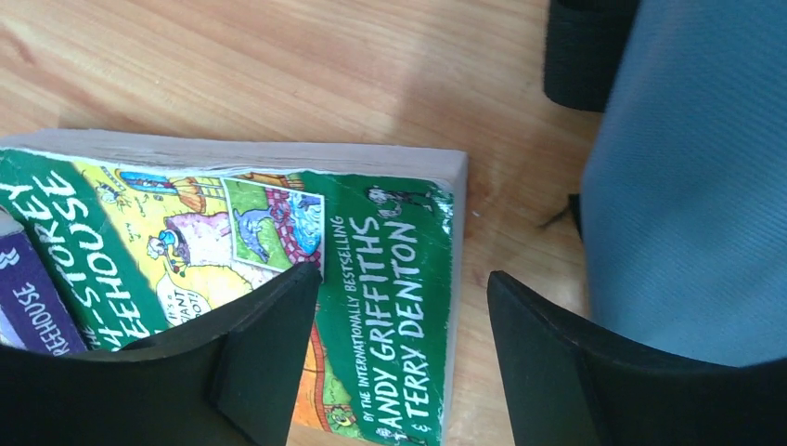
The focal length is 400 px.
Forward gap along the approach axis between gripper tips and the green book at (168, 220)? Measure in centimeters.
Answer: 1.9 cm
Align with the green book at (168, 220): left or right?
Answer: left
